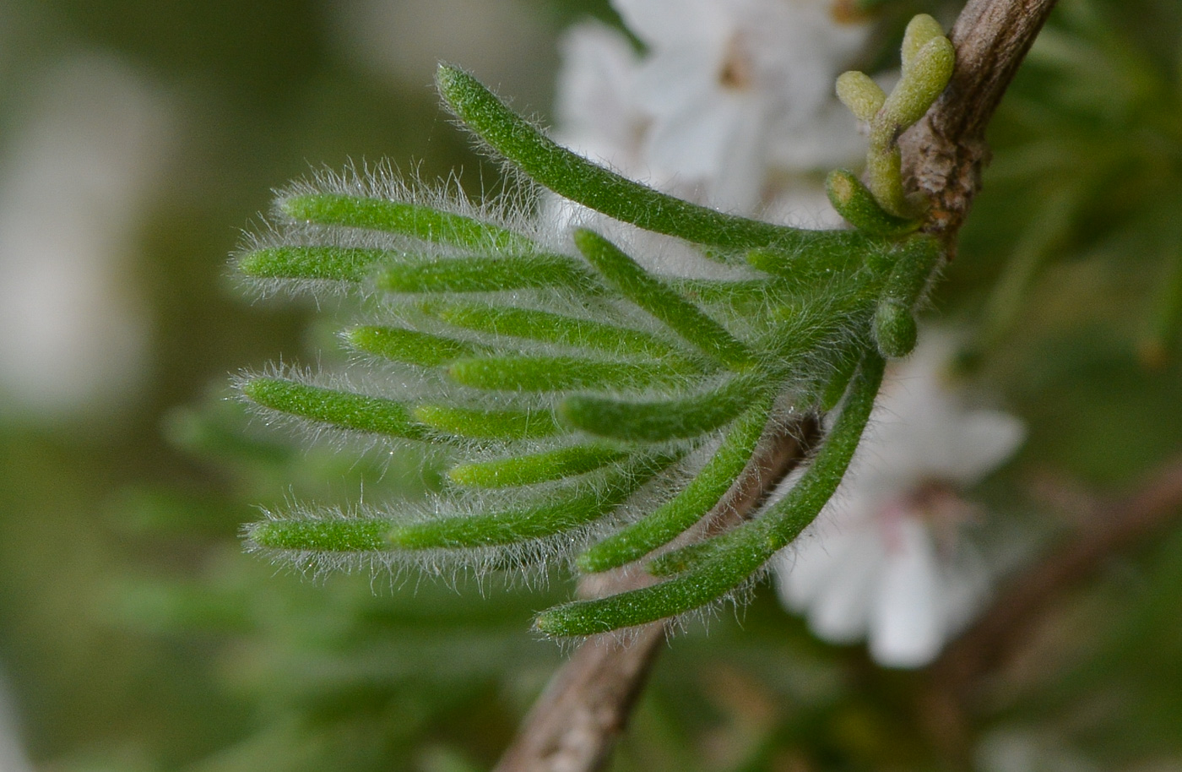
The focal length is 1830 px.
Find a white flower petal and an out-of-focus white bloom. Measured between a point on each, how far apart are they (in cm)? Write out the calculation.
White flower petal: pixel (908, 602), depth ≈ 6.5 cm
Out-of-focus white bloom: pixel (902, 520), depth ≈ 6.7 cm
Gap across the image ≈ 0.3 cm
Depth gap = 6.7 - 6.5 = 0.2 cm
Total distance = √(gap across the image² + depth gap²) = √(0.3² + 0.2²) = 0.4 cm
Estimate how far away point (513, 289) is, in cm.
4.4
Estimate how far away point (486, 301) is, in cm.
4.4
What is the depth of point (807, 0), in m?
0.057
